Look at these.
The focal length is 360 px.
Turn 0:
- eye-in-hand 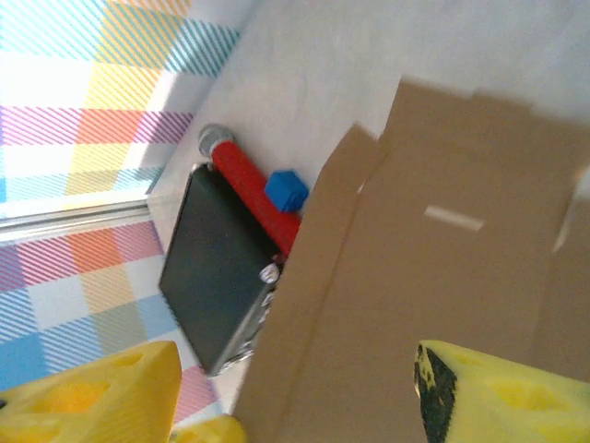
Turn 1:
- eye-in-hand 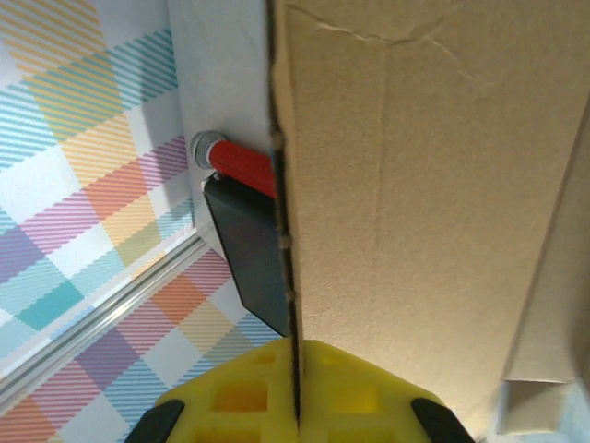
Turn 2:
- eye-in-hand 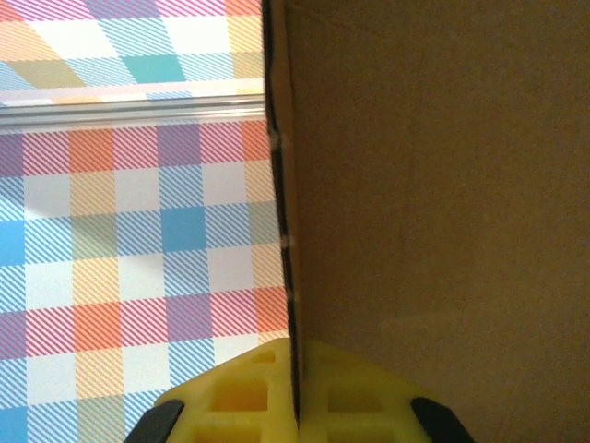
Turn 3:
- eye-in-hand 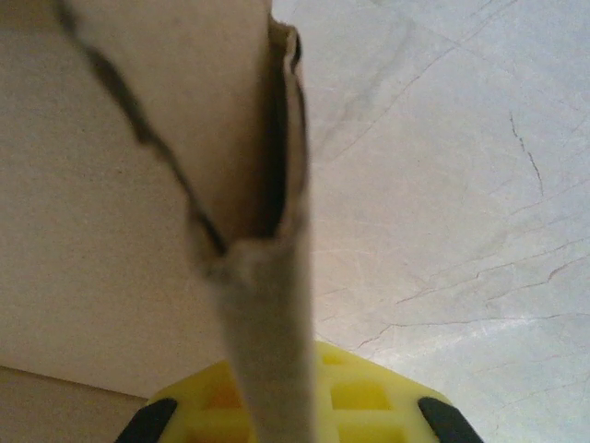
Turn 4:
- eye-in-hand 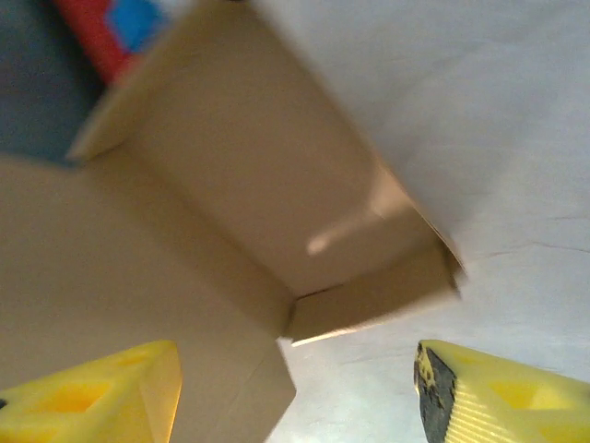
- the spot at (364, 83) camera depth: 24.7 cm
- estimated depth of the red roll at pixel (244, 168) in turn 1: 42.3 cm
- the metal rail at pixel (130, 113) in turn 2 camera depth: 72.0 cm
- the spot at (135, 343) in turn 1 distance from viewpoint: 73.4 cm
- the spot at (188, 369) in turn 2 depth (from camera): 69.9 cm
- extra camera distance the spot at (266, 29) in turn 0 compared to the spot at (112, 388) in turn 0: 37.0 cm
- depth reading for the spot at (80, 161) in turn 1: 46.2 cm
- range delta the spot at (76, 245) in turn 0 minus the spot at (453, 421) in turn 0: 67.9 cm
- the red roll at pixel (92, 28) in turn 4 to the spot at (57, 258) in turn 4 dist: 22.9 cm
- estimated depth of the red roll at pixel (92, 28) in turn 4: 31.8 cm
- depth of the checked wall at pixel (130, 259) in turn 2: 71.2 cm
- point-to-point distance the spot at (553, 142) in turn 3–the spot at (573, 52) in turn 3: 4.1 cm
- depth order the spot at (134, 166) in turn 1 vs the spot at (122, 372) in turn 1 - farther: The spot at (122, 372) in turn 1
